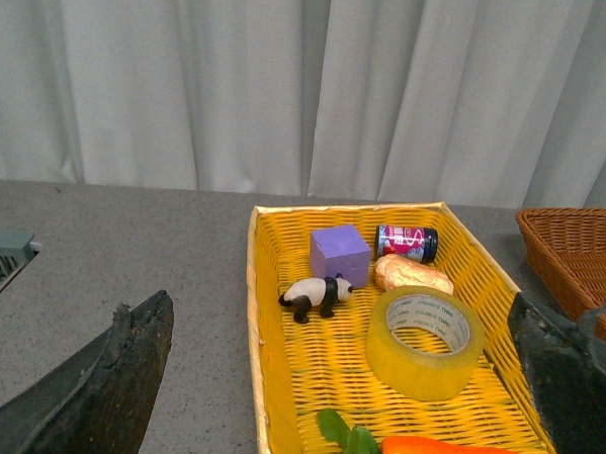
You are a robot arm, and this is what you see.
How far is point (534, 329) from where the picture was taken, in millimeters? 89
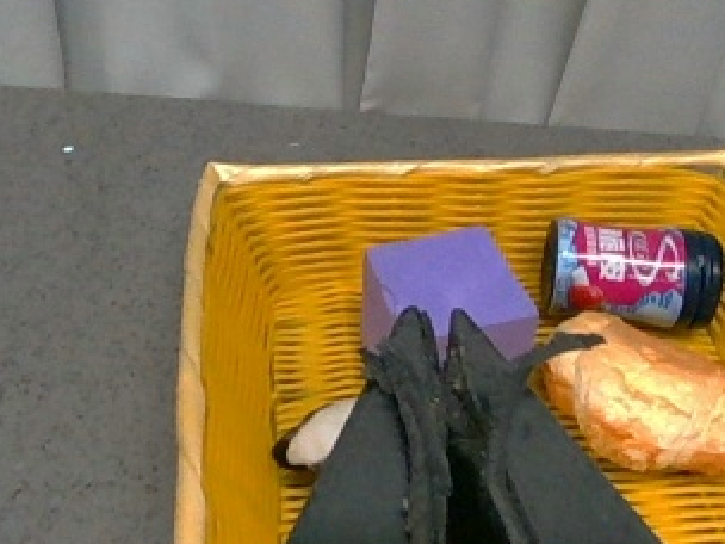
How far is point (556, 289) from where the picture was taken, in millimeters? 456
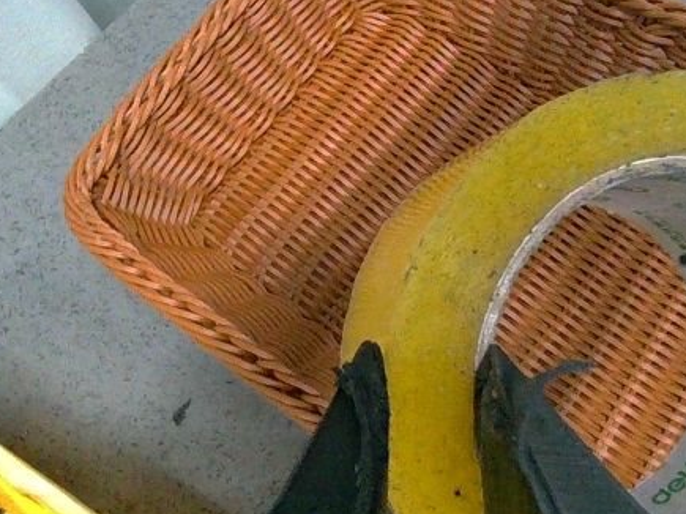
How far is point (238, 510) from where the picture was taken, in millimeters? 286
